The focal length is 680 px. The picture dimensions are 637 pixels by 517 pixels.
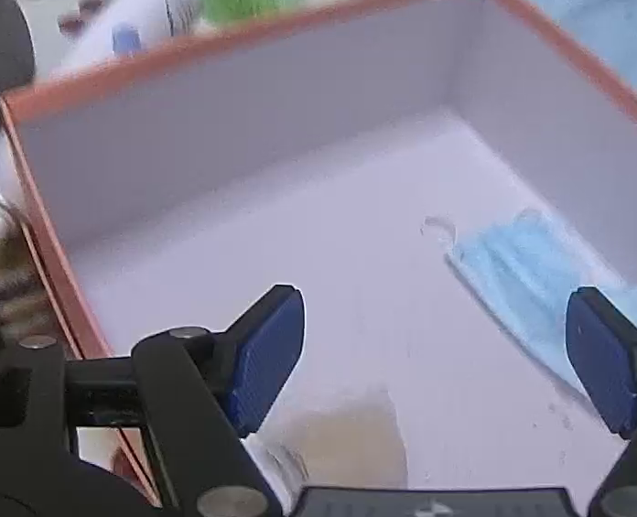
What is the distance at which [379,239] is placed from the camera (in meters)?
0.411

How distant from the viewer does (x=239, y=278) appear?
1.254ft

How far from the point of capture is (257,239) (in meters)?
0.399

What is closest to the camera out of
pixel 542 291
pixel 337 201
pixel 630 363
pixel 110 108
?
pixel 630 363

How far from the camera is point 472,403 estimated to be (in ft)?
1.170

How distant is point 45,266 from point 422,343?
0.667 ft

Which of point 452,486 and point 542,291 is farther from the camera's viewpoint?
point 542,291

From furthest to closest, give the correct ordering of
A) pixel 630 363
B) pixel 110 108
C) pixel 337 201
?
pixel 337 201
pixel 110 108
pixel 630 363

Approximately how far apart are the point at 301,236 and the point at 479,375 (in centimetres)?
12.9

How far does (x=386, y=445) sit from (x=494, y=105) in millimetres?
241

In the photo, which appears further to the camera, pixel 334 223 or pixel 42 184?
pixel 334 223

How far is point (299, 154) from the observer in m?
0.427

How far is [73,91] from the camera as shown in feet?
0.944

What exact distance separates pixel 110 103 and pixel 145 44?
121 millimetres

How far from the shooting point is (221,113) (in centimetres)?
35.8

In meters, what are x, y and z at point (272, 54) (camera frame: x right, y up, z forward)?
(-0.026, 0.105, 0.348)

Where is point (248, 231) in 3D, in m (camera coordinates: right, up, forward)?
(-0.041, 0.015, 0.400)

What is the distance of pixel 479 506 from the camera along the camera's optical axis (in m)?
0.064

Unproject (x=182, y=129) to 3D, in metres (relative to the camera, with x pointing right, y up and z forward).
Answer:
(-0.072, 0.065, 0.351)

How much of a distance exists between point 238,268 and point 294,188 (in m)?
0.068

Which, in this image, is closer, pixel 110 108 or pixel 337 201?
pixel 110 108

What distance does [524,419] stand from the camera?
35.5 centimetres

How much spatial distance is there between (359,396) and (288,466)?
5.5cm
